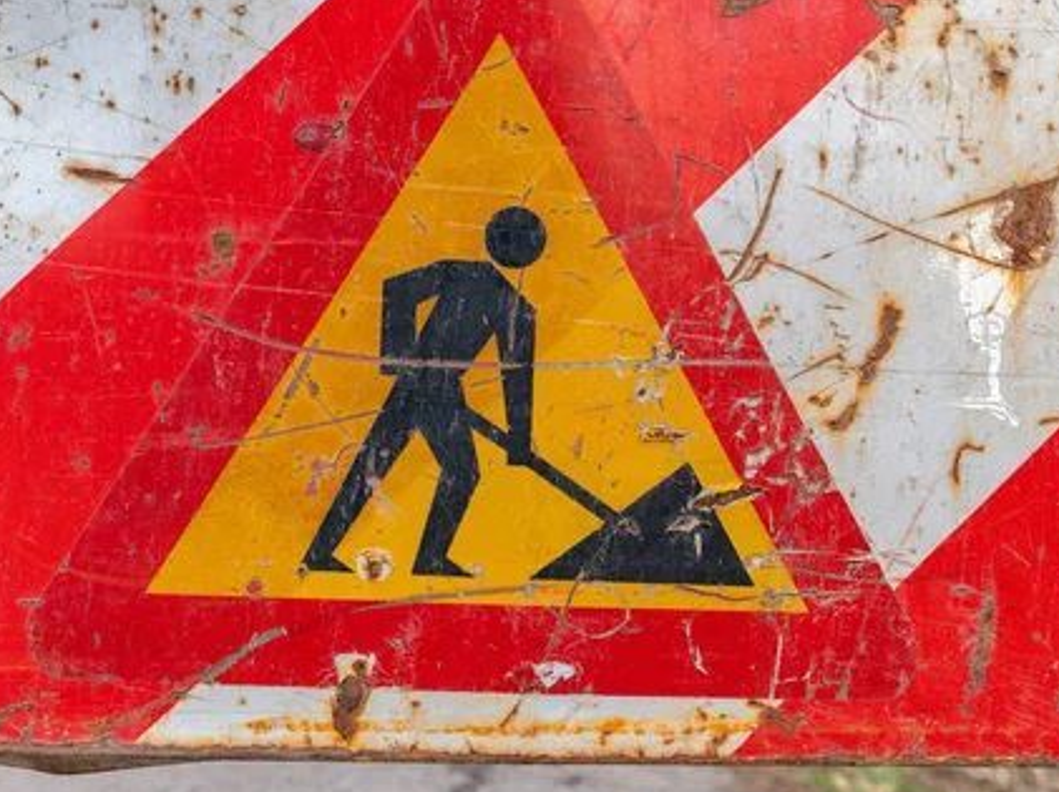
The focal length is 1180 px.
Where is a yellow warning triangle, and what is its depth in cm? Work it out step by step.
Position in the image: (572, 408)
Edges: (179, 594), (622, 267)
Apparent size = √((622 - 179)² + (594 - 267)²) = 551 px
True size ≈ 17.5 cm
Depth = focal length × true size / apparent size = 1180 × 17.5 / 551 = 37.5 cm
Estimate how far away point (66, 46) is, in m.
0.366
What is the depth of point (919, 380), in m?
0.379
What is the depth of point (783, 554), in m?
0.383
